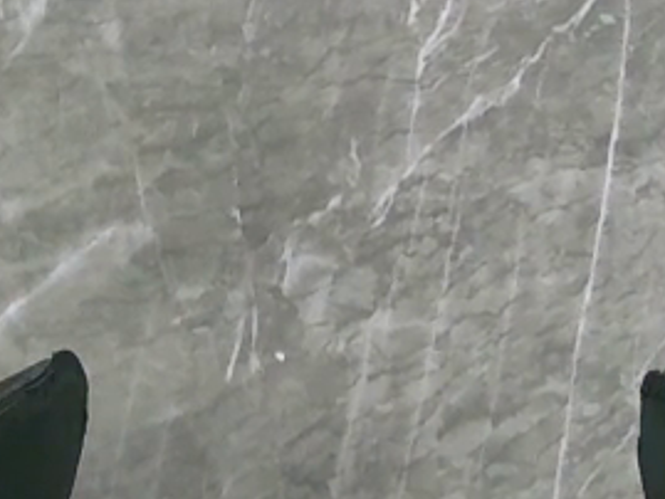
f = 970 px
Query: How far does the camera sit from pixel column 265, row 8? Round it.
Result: ~15 inches
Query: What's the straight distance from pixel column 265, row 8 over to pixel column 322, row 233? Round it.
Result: ~4 inches
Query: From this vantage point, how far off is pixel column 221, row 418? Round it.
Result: ~14 inches
